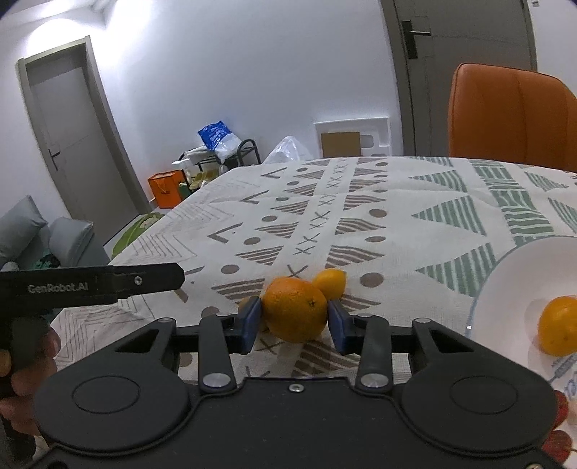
- Please tell me whether pixel (x=202, y=108) or pixel (x=349, y=265) is farther from the camera.
- Of pixel (x=202, y=108) and pixel (x=349, y=265), the more remote from the camera is pixel (x=202, y=108).
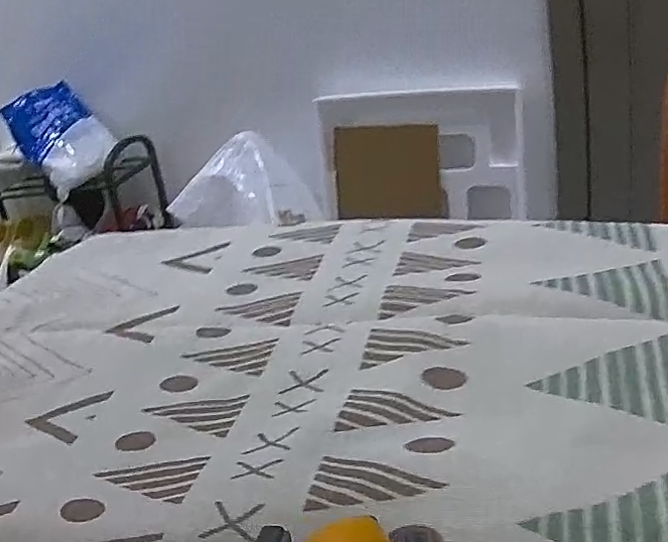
- Please tell me whether pixel (x=114, y=1) or pixel (x=161, y=356) is farther from the camera.
- Of pixel (x=114, y=1) and pixel (x=161, y=356), the more remote from the camera is pixel (x=114, y=1).
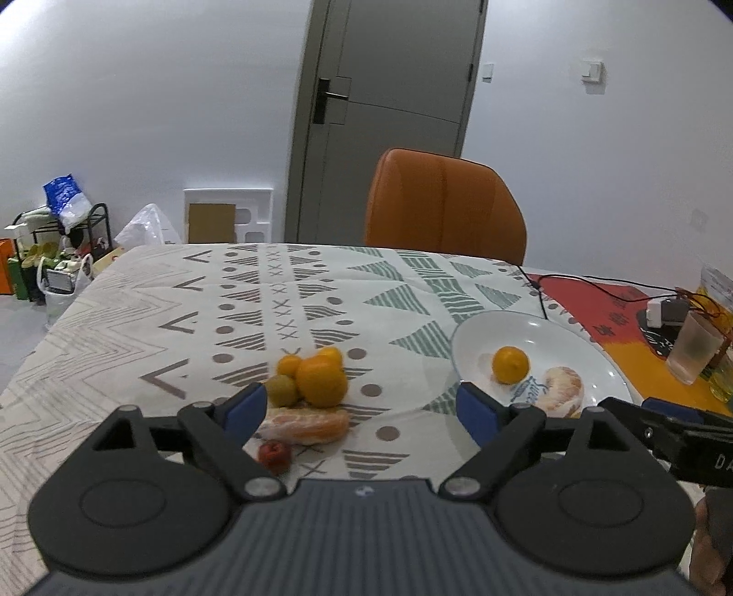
- Please tell me whether pixel (x=468, y=70) or pixel (x=163, y=371) is farther from the camera.
- Of pixel (x=468, y=70) and pixel (x=163, y=371), the more remote from the camera is pixel (x=468, y=70).
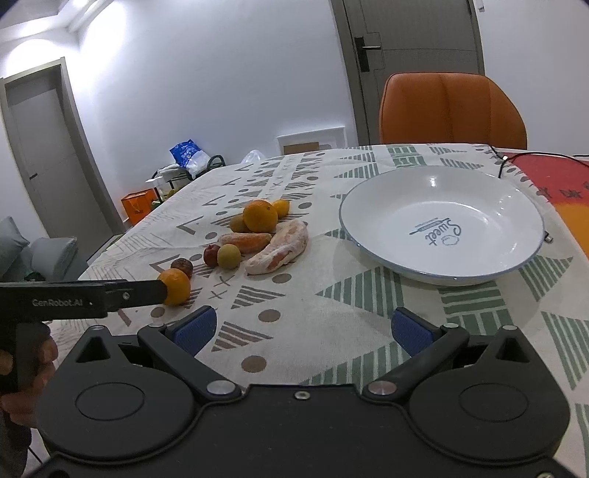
- Please tell me whether pixel (x=139, y=146) or pixel (x=498, y=272) is farther from the camera.
- Of pixel (x=139, y=146) and pixel (x=498, y=272), the more remote from the camera is pixel (x=139, y=146).
